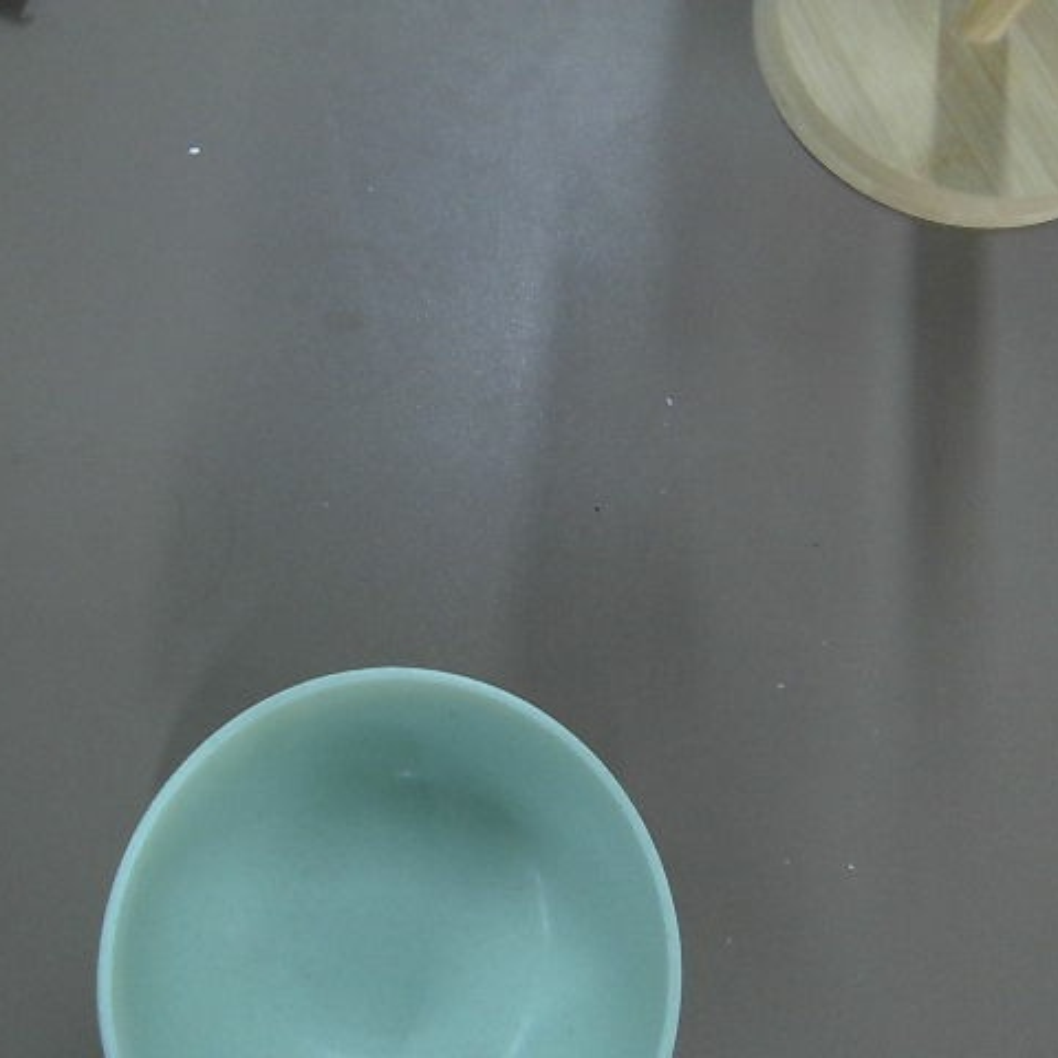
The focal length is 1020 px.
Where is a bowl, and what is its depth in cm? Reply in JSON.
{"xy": [393, 869], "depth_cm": 29.0}
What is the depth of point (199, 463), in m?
0.322
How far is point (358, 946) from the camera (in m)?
0.285
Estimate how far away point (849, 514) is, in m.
0.326
